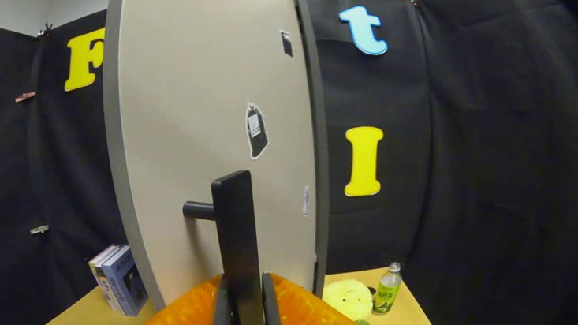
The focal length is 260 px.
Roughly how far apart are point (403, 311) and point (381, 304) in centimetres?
8.4

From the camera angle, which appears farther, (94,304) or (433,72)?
(433,72)

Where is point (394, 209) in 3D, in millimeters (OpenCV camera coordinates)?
(409, 199, 917)

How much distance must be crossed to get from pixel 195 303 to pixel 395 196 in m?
0.93

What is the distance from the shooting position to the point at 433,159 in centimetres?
89.3

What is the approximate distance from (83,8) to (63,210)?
109.3 cm

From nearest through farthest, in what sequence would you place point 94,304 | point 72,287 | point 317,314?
point 317,314 < point 94,304 < point 72,287

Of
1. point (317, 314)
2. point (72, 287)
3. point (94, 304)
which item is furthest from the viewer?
point (72, 287)

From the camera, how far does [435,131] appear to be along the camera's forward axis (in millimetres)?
871

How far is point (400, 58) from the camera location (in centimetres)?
85.3

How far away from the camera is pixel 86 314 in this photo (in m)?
0.46

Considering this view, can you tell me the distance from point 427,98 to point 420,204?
47.2 cm

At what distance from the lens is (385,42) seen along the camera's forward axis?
0.83 metres

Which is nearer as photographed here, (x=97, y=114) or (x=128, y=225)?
(x=128, y=225)

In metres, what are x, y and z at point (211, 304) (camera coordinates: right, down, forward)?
(-0.033, 0.075, 0.098)

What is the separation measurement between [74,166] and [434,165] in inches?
54.51

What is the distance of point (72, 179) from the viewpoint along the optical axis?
0.74 meters

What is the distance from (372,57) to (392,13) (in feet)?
0.93

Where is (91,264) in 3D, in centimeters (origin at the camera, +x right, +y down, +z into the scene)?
(-50.2, 31.1, 47.5)

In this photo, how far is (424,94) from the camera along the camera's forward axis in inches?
34.52

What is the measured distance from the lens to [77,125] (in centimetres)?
73.5

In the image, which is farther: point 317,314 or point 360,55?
point 360,55

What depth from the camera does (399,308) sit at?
513 millimetres
